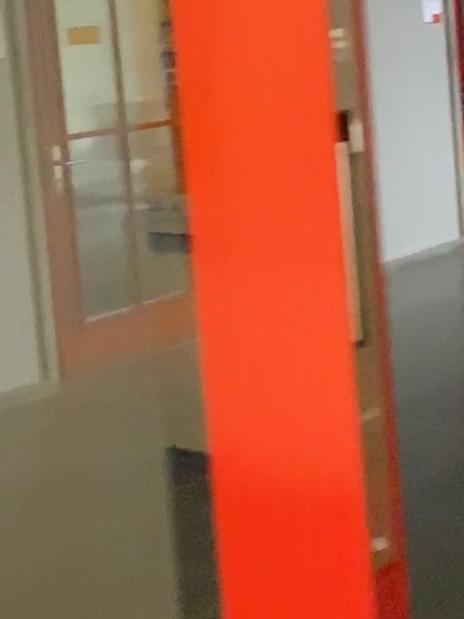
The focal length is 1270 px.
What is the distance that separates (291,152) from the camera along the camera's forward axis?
545 mm

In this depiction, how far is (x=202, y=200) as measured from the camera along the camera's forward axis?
1.96 ft

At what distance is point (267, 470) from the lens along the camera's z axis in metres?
0.60

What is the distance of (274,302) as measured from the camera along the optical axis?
1.89 feet

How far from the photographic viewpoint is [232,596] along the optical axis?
0.63 m

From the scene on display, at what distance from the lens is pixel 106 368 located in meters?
1.52

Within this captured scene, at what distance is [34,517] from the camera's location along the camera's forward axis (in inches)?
57.3

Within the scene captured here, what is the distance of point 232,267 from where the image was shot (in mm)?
594
